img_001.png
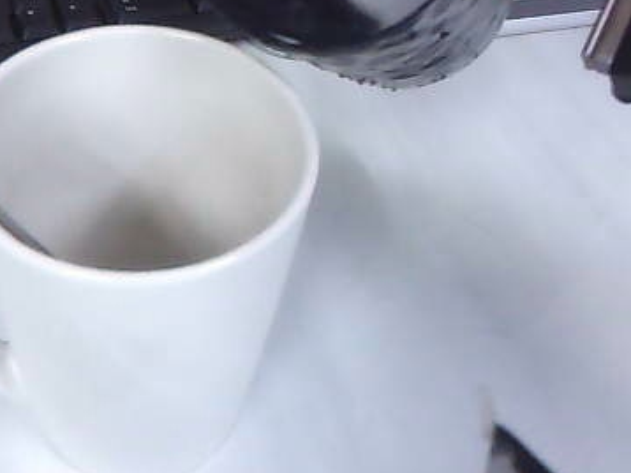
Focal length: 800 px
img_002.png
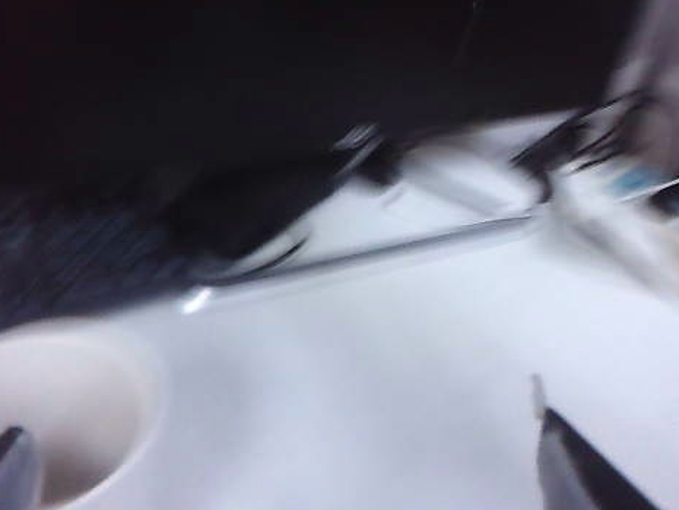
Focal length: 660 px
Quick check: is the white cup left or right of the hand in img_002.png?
Left.

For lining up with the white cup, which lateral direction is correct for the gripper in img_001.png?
Left.

